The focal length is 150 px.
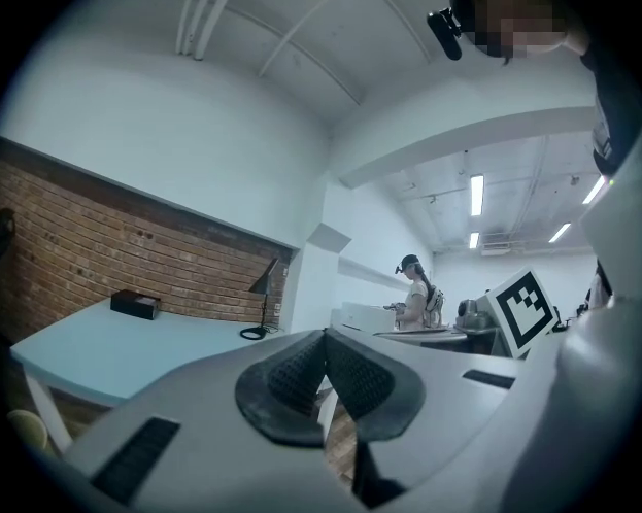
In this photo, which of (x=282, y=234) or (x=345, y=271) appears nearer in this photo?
(x=282, y=234)

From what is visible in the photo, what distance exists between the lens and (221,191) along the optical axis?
0.881 metres

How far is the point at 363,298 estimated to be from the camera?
2.129 meters

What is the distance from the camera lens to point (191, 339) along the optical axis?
0.563 meters

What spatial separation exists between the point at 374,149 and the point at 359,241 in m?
1.044

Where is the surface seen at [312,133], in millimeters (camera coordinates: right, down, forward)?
(-94, -1350, 1434)

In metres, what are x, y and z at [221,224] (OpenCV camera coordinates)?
(-0.718, -0.231, 0.995)

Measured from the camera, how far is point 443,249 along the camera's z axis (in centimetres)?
471.6

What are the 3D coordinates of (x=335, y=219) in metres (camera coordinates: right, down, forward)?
(0.121, -0.308, 1.281)

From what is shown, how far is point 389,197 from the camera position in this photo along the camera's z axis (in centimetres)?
262.7

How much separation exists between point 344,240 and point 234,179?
1.019 meters

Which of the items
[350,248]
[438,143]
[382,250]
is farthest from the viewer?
[382,250]

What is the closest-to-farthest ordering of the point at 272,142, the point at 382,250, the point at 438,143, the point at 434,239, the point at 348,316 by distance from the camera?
1. the point at 438,143
2. the point at 272,142
3. the point at 348,316
4. the point at 382,250
5. the point at 434,239

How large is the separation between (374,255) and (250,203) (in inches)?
65.86

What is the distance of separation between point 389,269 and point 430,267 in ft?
11.386

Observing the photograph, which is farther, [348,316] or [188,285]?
[348,316]

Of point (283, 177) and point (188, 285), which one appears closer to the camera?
point (188, 285)

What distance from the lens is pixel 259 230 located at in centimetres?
106.4

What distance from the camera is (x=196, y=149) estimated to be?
743 mm

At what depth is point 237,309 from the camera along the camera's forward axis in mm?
1044

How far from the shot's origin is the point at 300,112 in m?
1.324

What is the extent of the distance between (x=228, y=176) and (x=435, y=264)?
6.215m

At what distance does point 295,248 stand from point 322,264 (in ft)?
0.890
